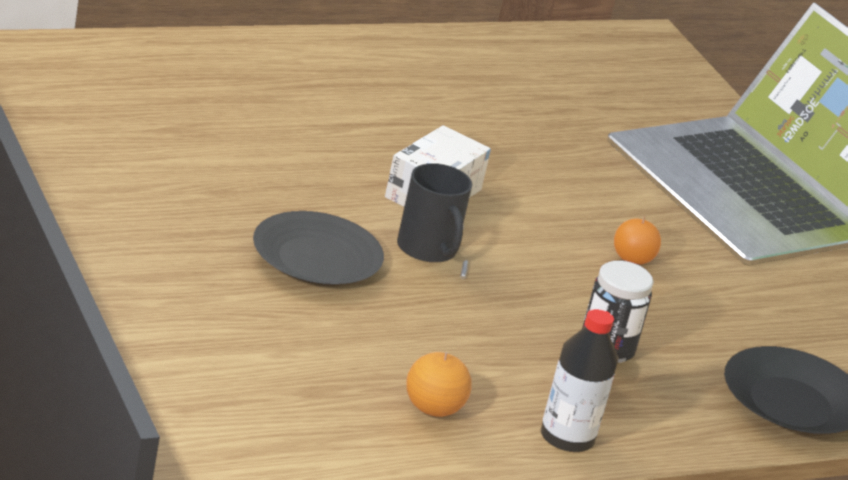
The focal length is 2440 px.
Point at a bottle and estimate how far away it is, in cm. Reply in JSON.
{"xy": [581, 386], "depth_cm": 277.1}
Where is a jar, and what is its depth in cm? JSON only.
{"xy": [623, 302], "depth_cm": 294.1}
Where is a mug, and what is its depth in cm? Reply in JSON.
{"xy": [434, 212], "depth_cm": 307.2}
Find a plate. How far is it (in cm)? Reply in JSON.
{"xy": [790, 388], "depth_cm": 301.4}
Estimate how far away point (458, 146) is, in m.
3.24
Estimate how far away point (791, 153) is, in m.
3.49
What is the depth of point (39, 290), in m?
2.79
